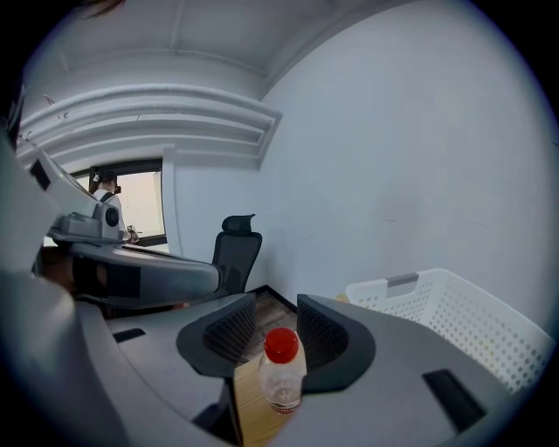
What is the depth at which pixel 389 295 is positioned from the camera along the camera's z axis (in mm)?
183

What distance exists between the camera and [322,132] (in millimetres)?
764

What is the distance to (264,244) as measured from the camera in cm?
161.7

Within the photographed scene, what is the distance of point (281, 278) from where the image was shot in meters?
1.42

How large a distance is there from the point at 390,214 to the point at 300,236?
691 millimetres

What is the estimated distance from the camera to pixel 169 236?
1030mm

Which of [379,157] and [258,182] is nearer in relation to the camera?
[379,157]

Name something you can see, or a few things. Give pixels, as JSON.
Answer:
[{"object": "red cap", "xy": [281, 345]}]

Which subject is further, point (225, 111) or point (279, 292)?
point (279, 292)

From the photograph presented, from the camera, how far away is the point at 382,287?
184 millimetres

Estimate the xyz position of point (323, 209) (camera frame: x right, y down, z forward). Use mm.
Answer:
(319, -143, 884)

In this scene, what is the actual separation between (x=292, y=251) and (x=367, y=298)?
3.392ft

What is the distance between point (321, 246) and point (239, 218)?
67.7 cm

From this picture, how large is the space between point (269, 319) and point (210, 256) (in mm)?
910

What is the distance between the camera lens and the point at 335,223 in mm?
823

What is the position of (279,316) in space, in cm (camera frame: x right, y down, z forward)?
(1.7, 92.6, 126.8)

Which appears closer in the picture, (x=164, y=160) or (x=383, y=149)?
(x=383, y=149)

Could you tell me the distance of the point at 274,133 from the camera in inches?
45.65
